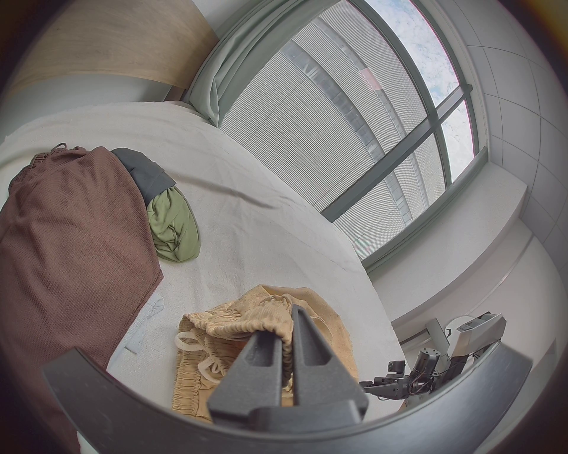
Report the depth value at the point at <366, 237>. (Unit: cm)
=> About 175 centimeters
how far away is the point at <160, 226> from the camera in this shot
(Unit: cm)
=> About 21 centimeters
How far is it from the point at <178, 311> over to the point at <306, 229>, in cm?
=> About 68 centimeters
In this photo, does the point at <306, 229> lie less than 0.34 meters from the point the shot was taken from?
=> Nope
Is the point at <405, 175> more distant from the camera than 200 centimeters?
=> Nope
